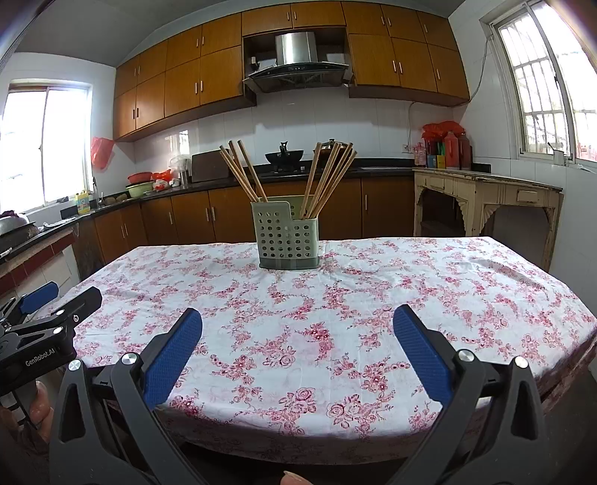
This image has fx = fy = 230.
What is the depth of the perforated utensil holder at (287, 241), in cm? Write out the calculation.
Physical size: about 12.9 cm
Opposite edges: (256, 235), (318, 231)
Apparent size = sqrt((318 - 256)^2 + (235 - 231)^2) = 62 px
Distance from the camera = focal length * physical size / apparent size = 230 * 12.9 / 62 = 47.9 cm
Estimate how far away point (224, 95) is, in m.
1.58
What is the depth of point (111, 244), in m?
1.38
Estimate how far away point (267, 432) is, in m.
0.16
